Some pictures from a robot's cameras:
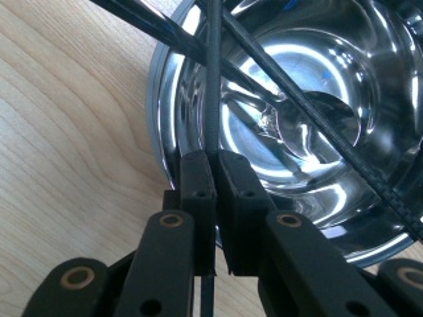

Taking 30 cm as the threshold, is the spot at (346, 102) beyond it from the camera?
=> No.
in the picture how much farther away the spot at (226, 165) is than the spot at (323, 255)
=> It's 3.2 cm farther away.
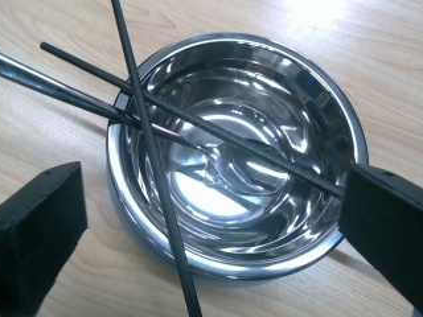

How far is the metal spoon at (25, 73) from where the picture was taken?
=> Its depth is about 11.4 cm.
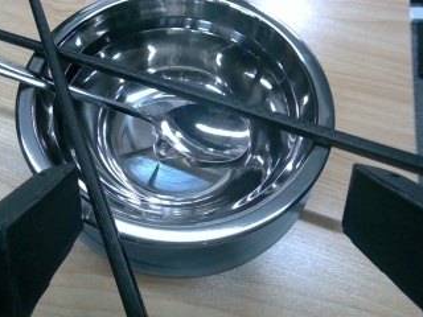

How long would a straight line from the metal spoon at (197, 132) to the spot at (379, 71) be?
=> approx 14.9 cm
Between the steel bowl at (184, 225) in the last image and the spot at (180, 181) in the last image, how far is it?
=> 5.2 cm or so.
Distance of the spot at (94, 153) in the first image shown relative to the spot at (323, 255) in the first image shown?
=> Best guess: 12.9 cm.
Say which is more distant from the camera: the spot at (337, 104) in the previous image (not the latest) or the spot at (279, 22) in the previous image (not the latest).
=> Probably the spot at (279, 22) in the previous image (not the latest).
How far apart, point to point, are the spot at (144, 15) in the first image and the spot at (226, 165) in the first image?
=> About 5.0 cm apart.
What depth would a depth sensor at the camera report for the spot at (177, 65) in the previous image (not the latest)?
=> 16.8 cm.
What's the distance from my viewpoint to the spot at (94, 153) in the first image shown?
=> It's 15.4 cm away.
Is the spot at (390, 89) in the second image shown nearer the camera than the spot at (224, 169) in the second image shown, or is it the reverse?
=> The spot at (224, 169) in the second image shown is closer to the camera.
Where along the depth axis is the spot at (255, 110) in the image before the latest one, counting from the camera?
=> 19.7 cm from the camera.
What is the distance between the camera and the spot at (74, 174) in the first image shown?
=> Depth: 15.4 cm.
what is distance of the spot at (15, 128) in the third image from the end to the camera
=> Depth: 14.5 cm.
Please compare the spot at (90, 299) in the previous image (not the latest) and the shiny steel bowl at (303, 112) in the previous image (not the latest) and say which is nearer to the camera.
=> It's the spot at (90, 299) in the previous image (not the latest).
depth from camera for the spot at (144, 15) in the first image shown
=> 7.7 cm, roughly.
